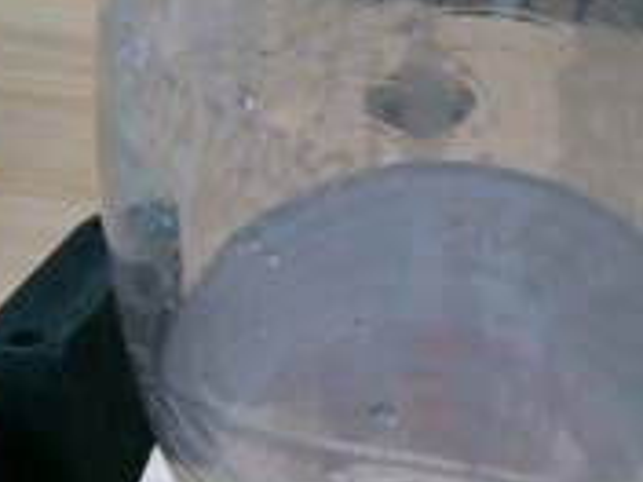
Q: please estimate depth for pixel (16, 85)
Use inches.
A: 14.8
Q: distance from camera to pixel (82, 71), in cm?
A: 38.2
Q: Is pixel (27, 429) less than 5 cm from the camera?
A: No
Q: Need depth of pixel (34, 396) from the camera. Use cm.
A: 7.2
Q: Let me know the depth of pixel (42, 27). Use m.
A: 0.412
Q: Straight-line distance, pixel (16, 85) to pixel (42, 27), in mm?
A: 51
